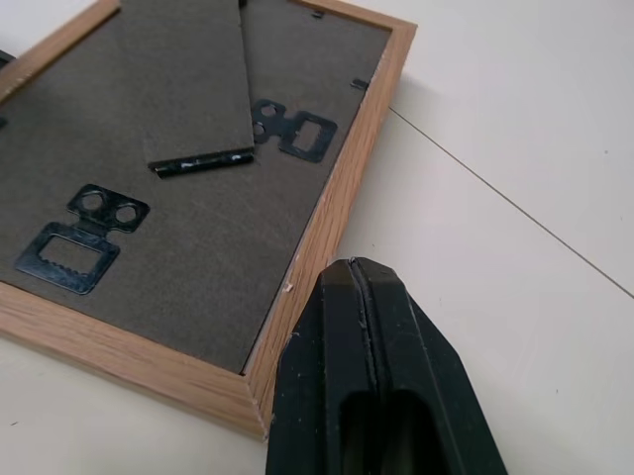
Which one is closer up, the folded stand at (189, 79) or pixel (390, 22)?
the folded stand at (189, 79)

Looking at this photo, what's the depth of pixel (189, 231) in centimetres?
approximately 11.3 centimetres

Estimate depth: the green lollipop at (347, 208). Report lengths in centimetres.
I don't see a green lollipop.

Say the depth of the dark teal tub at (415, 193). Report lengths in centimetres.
The camera can't see the dark teal tub from here.

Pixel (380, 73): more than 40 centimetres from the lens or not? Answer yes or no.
no

